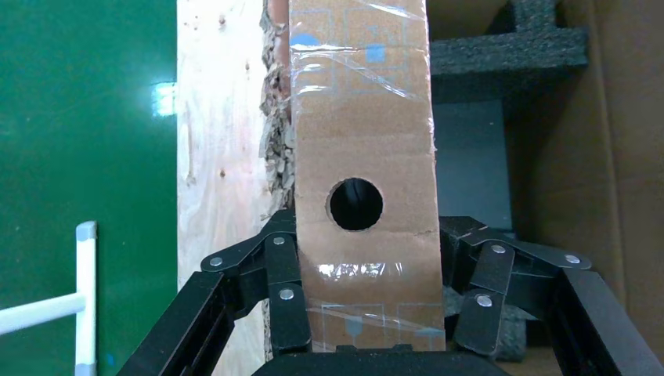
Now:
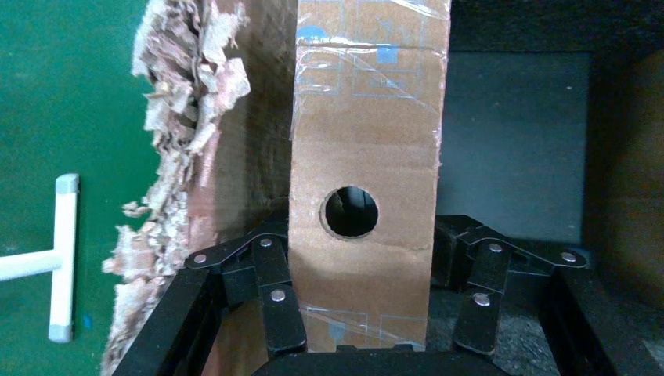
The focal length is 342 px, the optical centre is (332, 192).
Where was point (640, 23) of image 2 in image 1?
[522, 84]
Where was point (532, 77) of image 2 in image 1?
[464, 118]
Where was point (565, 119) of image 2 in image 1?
[491, 145]
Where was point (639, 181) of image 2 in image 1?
[544, 183]
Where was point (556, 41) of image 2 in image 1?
[475, 94]
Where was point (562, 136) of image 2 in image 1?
[490, 157]
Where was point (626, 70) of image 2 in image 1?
[527, 109]
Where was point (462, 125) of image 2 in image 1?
hidden
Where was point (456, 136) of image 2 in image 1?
hidden
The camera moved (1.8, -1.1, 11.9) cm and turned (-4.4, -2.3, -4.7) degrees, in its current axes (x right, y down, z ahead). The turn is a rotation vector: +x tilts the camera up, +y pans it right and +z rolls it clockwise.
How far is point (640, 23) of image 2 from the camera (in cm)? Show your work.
In image 1: (522, 84)
Lens distortion: small
Without the rotation = (522, 84) rotated by (4.4, 2.3, 4.7) degrees = (556, 69)
Parallax in x = 556 - 640 = -84 px
Pixels from centre = 556 - 332 = 224 px
Depth = (focal length × move right - pixels from centre × move ahead) / parallax = (342 × 1.8 - 224 × 11.9) / (-84) = (615.6 - 2665.6) / (-84) = -2050 / (-84) = 24.4 cm
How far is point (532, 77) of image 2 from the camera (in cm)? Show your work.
In image 1: (464, 118)
Lens distortion: small
Without the rotation = (464, 118) rotated by (4.4, 2.3, 4.7) degrees = (490, 101)
Parallax in x = 490 - 532 = -42 px
Pixels from centre = 490 - 332 = 158 px
Depth = (focal length × move right - pixels from centre × move ahead) / parallax = (342 × 1.8 - 158 × 11.9) / (-42) = (615.6 - 1880.2) / (-42) = -1264.6 / (-42) = 30.1 cm
